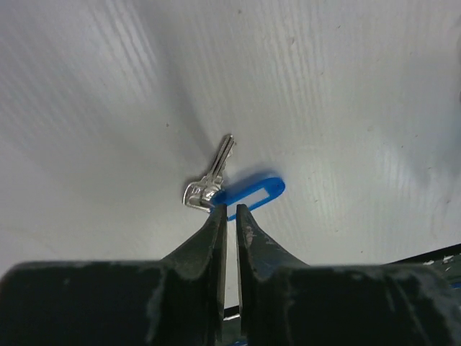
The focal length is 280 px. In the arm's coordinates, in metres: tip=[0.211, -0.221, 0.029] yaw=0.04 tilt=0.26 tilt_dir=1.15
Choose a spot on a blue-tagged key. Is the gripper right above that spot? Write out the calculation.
Blue-tagged key: pixel (256, 194)
Where the gripper would land: (226, 186)
Error right in the picture ≈ 0.018 m
Error up in the picture ≈ -0.007 m
Picture right, in the arm's axes = (cos(yaw), sin(yaw)) = (cos(0.04), sin(0.04)) = (0.999, 0.040)
Picture up, in the arm's axes = (-sin(yaw), cos(yaw)) = (-0.040, 0.999)
Move = error right × picture right + error up × picture up = 0.018 × (0.999, 0.040) + (-0.007) × (-0.040, 0.999) = (0.018, -0.006) m
Target = tip + move = (0.211, -0.221) + (0.018, -0.006) = (0.229, -0.227) m
Distance to move = √(0.018² + (-0.006)²) = 0.019 m
Lined up (within 0.02 m)? 0.019 < 0.02, so yes
